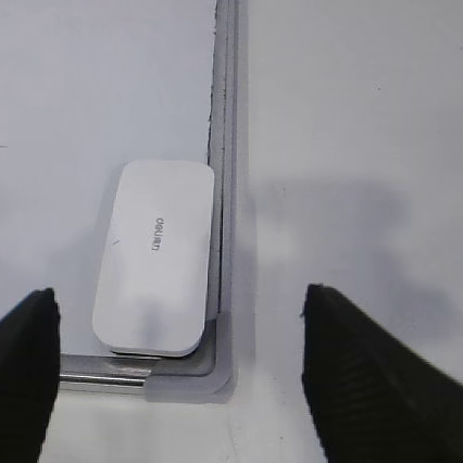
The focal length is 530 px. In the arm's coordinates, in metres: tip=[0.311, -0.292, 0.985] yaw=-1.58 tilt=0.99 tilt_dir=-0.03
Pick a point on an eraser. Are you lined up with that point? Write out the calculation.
Eraser: pixel (157, 273)
Where the gripper would land if lowered straight down: (165, 454)
Gap right in the image ≈ -0.005 m
Gap up in the image ≈ 0.089 m
Image right, in the arm's axes = (cos(yaw), sin(yaw)) = (cos(-1.58), sin(-1.58)) = (-0.009, -1.000)
Image up, in the arm's axes = (-sin(yaw), cos(yaw)) = (1.000, -0.009)
Move = gap right × image right + gap up × image up = -0.005 × (-0.009, -1.000) + 0.089 × (1.000, -0.009) = (0.089, 0.004) m
New position = tip + move = (0.311, -0.292) + (0.089, 0.004) = (0.400, -0.288) m
Distance to move = √(0.089² + 0.004²) = 0.089 m
Lined up (within 0.02 m)? 0.089 ≥ 0.02, so no
